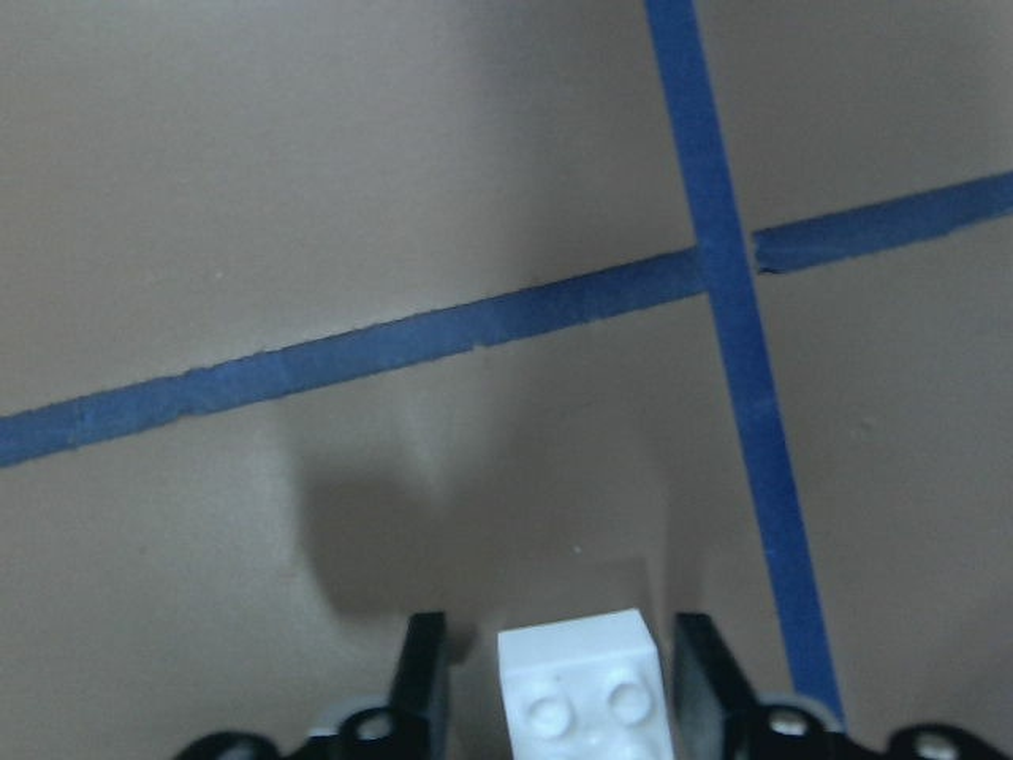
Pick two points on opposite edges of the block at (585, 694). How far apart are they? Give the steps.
Actual size ~ 3.2 cm
Edge pixels: (505, 707), (662, 682)
Size in pixels = sqrt((662 - 505)**2 + (707 - 682)**2) = 159 px
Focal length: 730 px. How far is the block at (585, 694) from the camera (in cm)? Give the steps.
Depth = focal length * actual size / size in pixels = 730 * 3.2 / 159 = 14.7 cm
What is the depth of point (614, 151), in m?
0.155
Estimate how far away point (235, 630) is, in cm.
16.2
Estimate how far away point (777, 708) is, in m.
0.113
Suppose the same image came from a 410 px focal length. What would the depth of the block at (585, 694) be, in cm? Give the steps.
Depth = focal length * actual size / size in pixels = 410 * 3.2 / 159 = 8.3 cm
